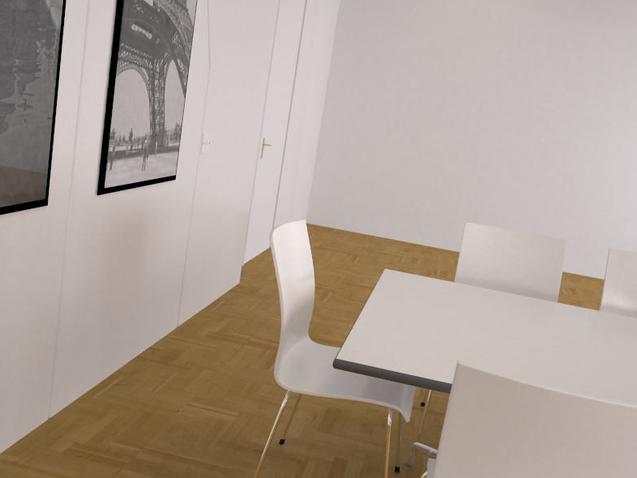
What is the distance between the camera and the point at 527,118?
743 centimetres

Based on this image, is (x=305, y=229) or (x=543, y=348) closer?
(x=543, y=348)

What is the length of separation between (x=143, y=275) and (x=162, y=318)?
1.42ft

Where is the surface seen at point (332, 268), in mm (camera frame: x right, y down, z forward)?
(120, 250, 6103)

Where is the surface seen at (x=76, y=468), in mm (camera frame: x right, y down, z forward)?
(-844, 801, 2530)

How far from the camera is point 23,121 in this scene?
2.27m

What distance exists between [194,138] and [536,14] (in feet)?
15.8

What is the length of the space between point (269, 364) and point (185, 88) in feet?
4.80

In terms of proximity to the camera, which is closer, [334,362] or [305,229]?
[334,362]

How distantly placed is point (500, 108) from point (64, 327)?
5.73 m

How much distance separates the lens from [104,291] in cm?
311

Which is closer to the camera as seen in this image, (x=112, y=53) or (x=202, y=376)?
(x=112, y=53)

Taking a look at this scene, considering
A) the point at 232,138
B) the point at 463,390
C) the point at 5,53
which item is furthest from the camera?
the point at 232,138

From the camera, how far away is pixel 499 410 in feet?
4.68

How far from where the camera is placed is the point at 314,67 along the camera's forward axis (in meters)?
7.05

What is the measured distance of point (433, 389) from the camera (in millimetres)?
1878

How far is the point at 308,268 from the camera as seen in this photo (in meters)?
2.70

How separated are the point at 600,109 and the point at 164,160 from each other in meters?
5.37

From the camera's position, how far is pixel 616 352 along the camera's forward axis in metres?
2.39

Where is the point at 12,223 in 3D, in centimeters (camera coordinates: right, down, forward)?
(-100, -5, 235)

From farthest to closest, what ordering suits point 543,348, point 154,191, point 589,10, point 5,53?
point 589,10 > point 154,191 > point 543,348 > point 5,53

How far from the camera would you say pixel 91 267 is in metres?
2.94

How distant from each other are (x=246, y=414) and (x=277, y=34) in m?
3.28
